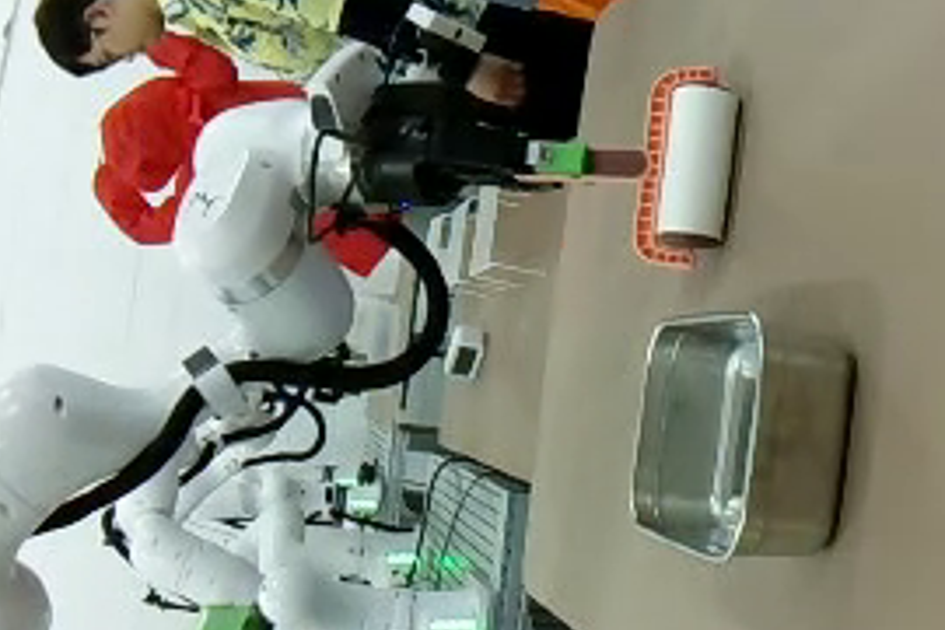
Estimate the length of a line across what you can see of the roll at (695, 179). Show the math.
True size: about 10.6 cm
Edges: (687, 245), (707, 85)
Size in pixels = sqrt((707 - 687)^2 + (245 - 85)^2) = 161 px
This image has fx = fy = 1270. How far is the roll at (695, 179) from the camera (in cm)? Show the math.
Distance = focal length * true size / size in pixels = 1270 * 10.6 / 161 = 83.6 cm
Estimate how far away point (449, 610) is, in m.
2.228
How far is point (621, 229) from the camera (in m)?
1.083
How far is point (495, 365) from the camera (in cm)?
235.3
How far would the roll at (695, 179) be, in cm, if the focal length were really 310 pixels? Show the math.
Distance = focal length * true size / size in pixels = 310 * 10.6 / 161 = 20.4 cm
